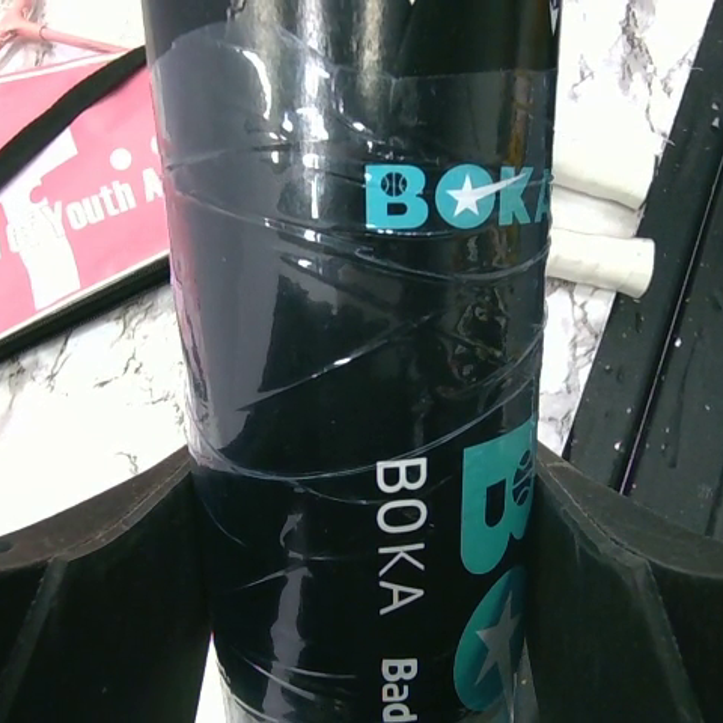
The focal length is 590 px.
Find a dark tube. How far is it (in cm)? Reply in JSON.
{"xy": [354, 146], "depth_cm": 7.3}
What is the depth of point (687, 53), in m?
0.363
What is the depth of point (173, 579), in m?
0.104
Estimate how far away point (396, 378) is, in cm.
8.2
